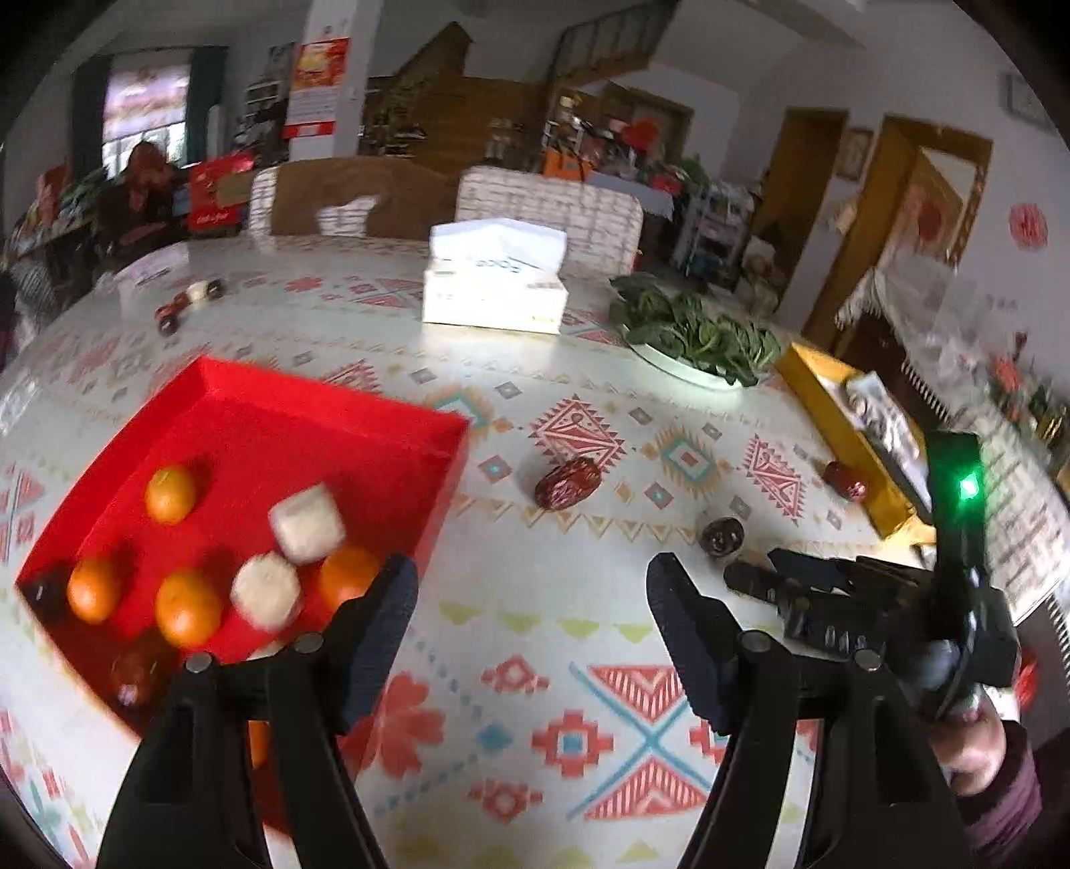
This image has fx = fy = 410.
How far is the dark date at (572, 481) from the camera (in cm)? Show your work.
Real span ≈ 4.3 cm
Edges: (536, 504), (597, 467)
Span in the image = √((597 − 536)² + (504 − 467)²) = 71 px
Depth = focal length × real span ÷ span in the image = 410 × 4.3 ÷ 71 = 24.8 cm
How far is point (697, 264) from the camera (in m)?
3.335
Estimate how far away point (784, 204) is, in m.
2.583
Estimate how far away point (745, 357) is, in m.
0.387
